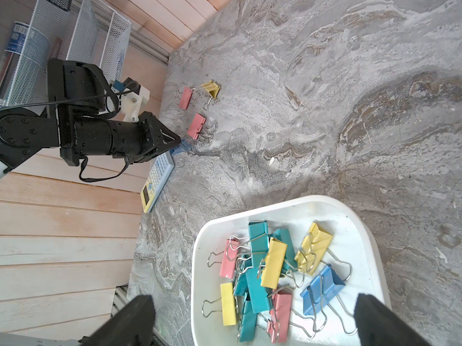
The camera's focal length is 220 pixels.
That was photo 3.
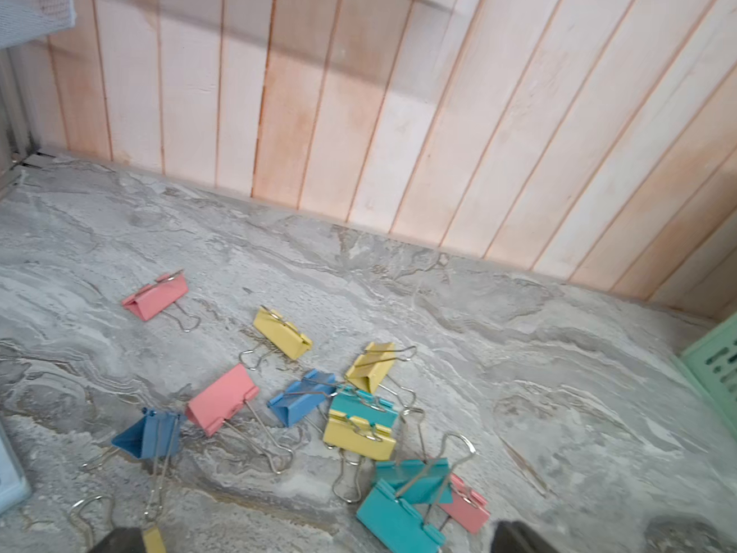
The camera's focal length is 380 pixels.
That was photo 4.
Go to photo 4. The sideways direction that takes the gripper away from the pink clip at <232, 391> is right.
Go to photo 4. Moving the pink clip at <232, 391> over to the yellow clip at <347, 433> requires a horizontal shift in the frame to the right.
